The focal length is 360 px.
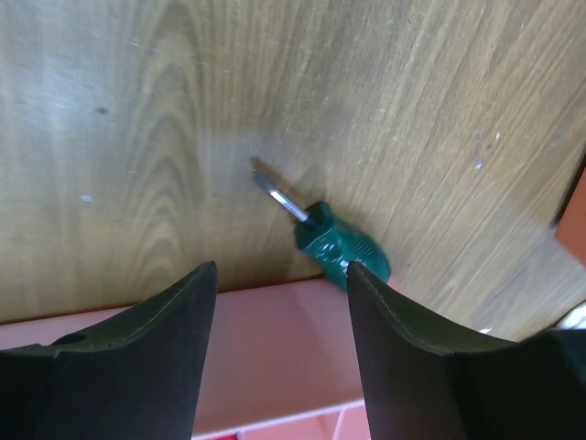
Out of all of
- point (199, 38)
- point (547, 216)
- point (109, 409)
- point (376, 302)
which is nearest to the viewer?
point (109, 409)

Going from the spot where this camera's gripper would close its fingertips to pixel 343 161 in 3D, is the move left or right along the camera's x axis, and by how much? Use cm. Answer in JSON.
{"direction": "right", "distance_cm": 3.0}

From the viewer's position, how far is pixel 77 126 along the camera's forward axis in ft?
0.457

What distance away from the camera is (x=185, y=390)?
0.105 meters

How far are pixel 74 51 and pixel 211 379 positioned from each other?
14.5 cm

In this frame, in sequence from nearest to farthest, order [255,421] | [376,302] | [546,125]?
[376,302], [255,421], [546,125]

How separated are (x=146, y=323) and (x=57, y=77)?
3.93 inches

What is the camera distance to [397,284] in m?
0.249

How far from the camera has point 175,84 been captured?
13.7 cm

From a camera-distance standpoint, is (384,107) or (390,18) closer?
(390,18)

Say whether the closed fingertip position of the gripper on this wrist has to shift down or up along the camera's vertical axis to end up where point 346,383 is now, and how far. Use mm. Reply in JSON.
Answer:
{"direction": "down", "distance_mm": 55}

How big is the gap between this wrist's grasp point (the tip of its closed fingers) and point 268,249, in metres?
0.057

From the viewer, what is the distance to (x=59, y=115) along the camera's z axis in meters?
0.135

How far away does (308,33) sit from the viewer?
0.136 metres

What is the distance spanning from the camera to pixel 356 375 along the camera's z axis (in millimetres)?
169

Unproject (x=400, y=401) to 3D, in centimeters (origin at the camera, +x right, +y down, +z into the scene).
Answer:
(2.2, 3.8, 7.6)

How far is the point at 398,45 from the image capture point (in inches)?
5.76

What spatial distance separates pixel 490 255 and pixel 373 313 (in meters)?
0.196

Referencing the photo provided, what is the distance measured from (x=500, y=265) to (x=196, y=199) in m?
0.228

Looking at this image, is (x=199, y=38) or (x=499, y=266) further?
(x=499, y=266)

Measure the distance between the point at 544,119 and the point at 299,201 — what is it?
5.37 inches

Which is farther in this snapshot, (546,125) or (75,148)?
(546,125)

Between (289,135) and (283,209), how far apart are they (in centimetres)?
4.2

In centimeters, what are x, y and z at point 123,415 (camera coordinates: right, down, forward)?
(-3.3, 3.7, 6.8)

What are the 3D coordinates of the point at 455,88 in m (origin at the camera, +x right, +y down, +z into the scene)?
(0.074, -0.062, 0.165)

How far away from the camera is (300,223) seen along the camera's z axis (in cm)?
18.5

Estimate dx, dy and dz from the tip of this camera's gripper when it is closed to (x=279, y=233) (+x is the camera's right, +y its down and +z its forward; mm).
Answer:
(-3, -13, 50)
